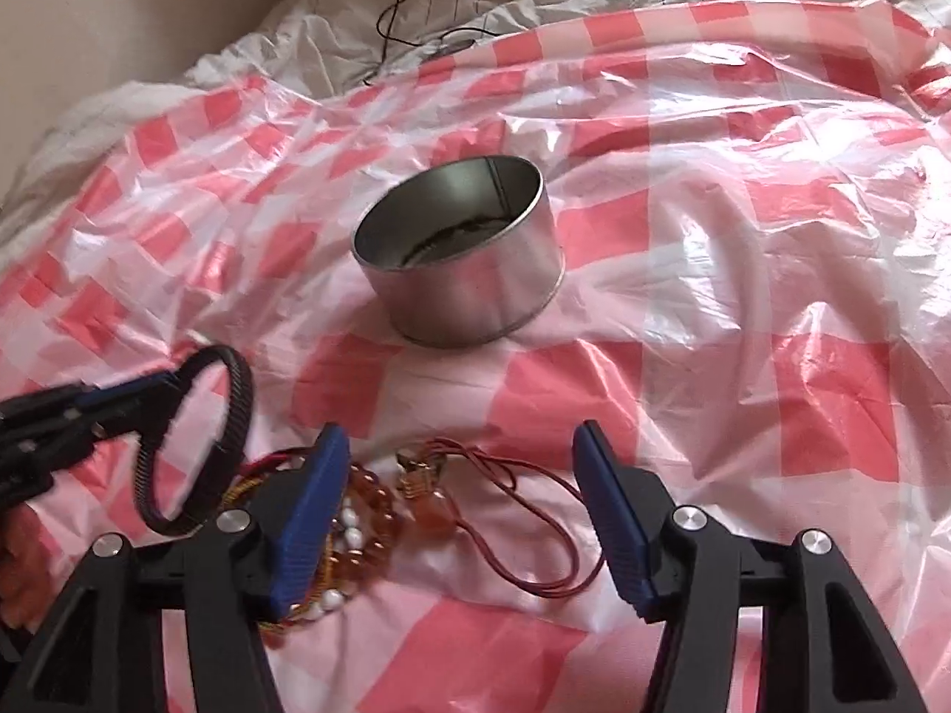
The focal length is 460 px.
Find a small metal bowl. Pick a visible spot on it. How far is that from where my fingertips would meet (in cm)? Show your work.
Where the fingertips would meet: pixel (464, 445), depth ≈ 12.9 cm
Small metal bowl: pixel (457, 232), depth ≈ 27.1 cm
Forward = object depth − fingertip depth = 27.1 − 12.9 = 14.2 cm
Right of the fingertips ≈ -0.3 cm
Down from the fingertips ≈ -9.0 cm
Total distance = √(forward² + right² + down²) = √(14.2² + (-0.3)² + (-9.0)²) = 16.8 cm
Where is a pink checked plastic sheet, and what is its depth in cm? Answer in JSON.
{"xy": [801, 306], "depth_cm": 13.8}
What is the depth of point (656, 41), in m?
0.35
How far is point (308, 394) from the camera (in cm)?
22.7
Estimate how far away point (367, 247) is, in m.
0.23
